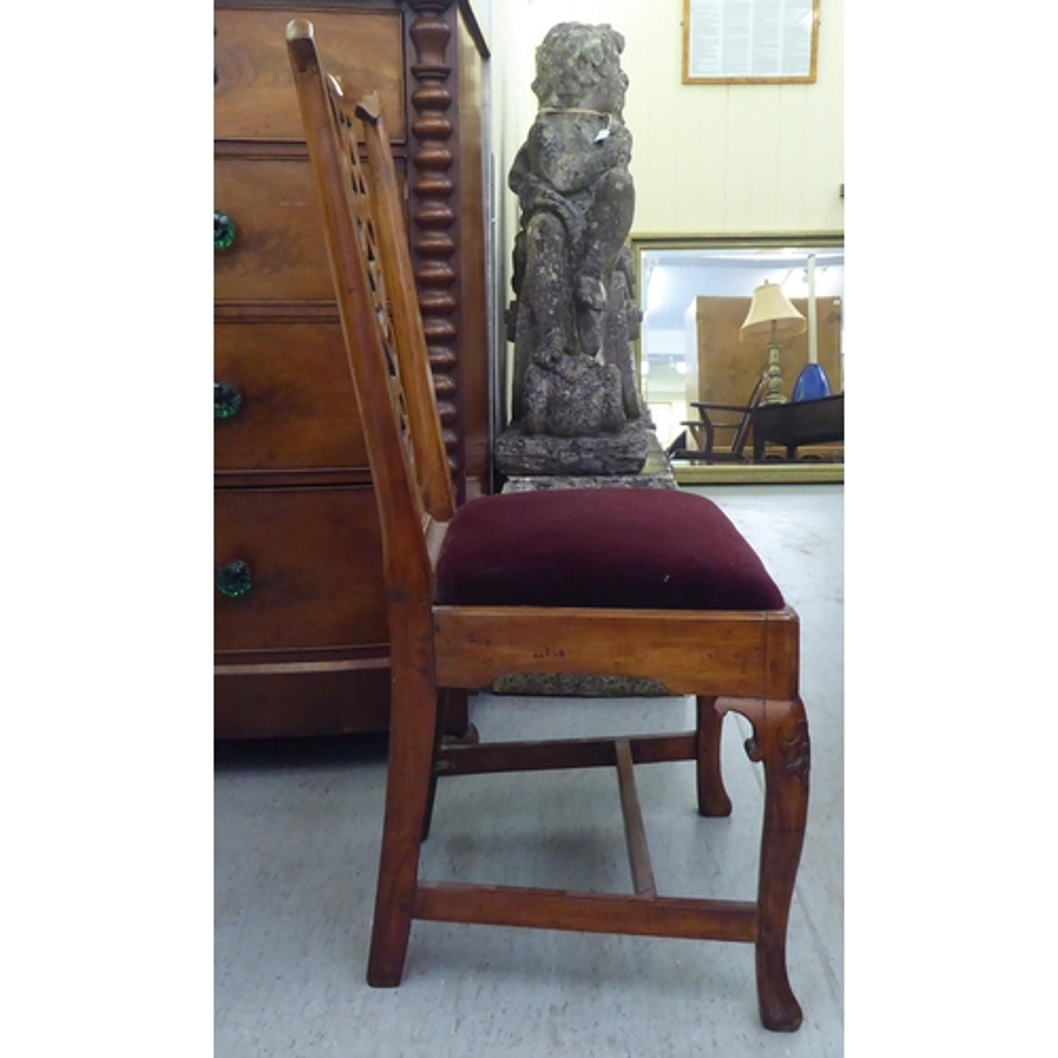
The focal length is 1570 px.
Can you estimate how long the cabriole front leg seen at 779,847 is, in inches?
Roughly 12.3 in.
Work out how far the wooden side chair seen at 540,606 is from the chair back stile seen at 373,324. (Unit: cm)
Looks like 31.4 cm.
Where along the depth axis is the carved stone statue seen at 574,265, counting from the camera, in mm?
2791 mm.
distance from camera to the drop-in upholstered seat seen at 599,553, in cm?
It's 151.9 cm away.
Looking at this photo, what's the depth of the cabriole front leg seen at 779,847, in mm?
Approximately 1503 mm.
